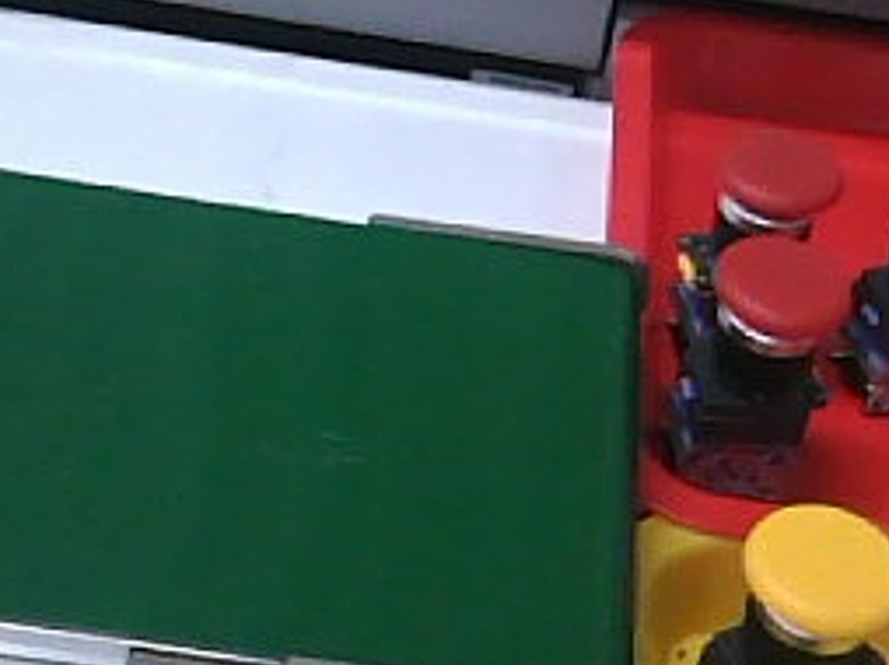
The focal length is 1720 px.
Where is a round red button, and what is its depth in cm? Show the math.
Location: (778, 288)
Edge pixels: (715, 294), (848, 294)
Span in the image = 848 - 715 = 133 px
Actual span ≈ 3.5 cm
Depth = focal length * actual span / span in the image = 1720 * 3.5 / 133 = 45.3 cm
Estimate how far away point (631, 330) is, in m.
0.46
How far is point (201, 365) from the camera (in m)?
0.43
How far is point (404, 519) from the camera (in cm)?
40.4
